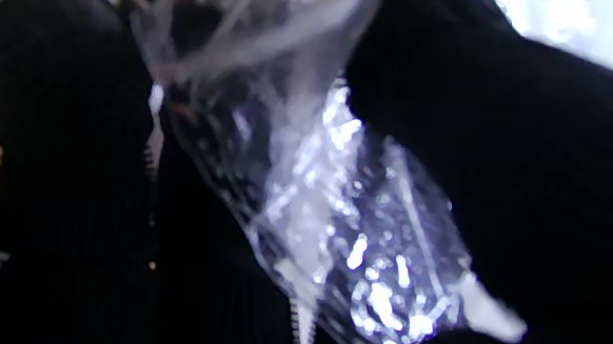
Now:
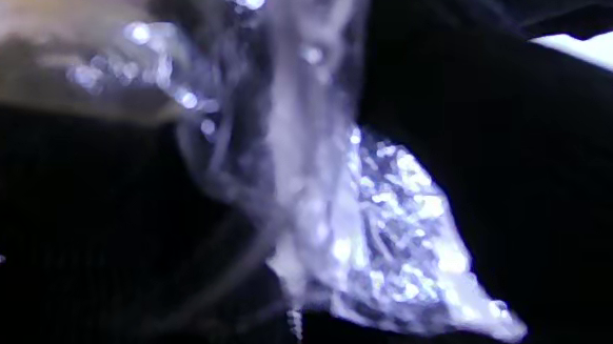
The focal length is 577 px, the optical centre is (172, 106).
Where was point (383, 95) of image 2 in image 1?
on the gripper
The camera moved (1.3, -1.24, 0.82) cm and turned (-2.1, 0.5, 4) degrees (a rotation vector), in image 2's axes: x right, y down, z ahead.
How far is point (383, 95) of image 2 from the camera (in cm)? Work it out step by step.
Match in image 1: it moves with the camera, so can't triangulate
Depth by eye: about 8.2 cm
